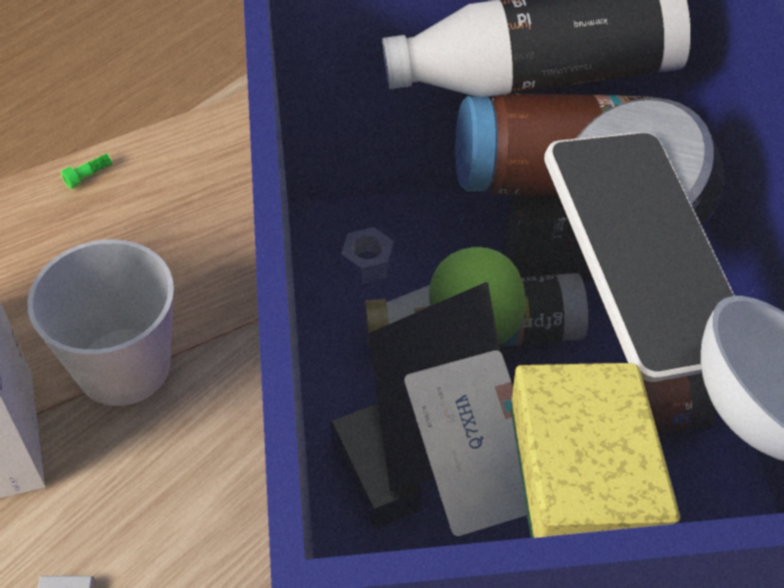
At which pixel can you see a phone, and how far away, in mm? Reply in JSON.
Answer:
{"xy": [641, 247], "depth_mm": 579}

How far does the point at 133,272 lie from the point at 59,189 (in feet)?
0.505

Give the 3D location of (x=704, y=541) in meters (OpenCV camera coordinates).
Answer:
(0.117, 0.093, 0.429)

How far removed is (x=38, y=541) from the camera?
0.666 m

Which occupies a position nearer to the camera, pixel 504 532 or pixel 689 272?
pixel 689 272

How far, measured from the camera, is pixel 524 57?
65.9 cm

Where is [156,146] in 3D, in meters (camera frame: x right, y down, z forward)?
(-0.177, -0.111, 0.858)

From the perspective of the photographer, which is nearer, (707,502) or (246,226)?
(707,502)

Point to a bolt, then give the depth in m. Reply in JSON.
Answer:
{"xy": [84, 171], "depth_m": 0.827}

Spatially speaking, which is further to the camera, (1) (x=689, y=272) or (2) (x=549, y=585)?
(1) (x=689, y=272)

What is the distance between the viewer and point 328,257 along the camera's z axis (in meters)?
0.790

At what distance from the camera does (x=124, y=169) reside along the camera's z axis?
843 millimetres

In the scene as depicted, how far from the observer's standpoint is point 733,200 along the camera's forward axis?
0.705 m

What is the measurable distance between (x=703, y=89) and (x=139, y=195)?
0.399 meters

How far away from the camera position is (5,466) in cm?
65.5

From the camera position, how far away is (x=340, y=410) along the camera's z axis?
28.18 inches

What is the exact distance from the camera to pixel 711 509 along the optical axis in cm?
67.7

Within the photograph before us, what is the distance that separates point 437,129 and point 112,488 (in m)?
0.317

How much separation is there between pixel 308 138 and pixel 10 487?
29.3 cm
